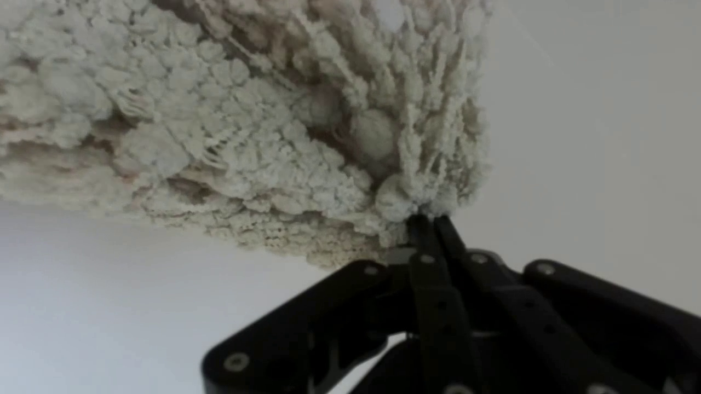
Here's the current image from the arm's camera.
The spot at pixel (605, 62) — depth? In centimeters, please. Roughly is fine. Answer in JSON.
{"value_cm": 57}
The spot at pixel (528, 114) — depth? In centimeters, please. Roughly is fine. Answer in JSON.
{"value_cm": 58}
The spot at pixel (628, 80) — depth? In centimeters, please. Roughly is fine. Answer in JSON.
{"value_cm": 58}
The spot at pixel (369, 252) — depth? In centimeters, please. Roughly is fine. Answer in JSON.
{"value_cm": 18}
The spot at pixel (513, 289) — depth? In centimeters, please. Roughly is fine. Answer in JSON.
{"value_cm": 10}
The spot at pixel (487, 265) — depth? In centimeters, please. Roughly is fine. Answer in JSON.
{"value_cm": 12}
